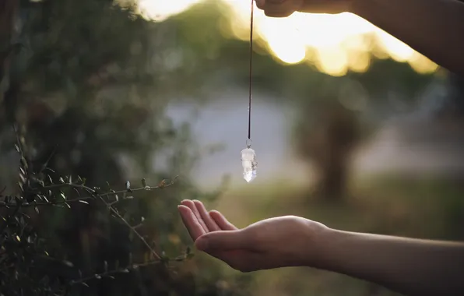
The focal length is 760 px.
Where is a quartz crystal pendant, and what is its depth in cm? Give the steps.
Location: (248, 163)
Edges: (248, 146), (250, 181)
Span in pixels = √((250 − 248)² + (181 − 146)²) = 35 px
True span ≈ 4.1 cm
Distance = focal length × true span ÷ span in pixels = 760 × 4.1 ÷ 35 = 89.0 cm
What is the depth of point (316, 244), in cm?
81.8
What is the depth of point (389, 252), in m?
0.797
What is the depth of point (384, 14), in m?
0.858
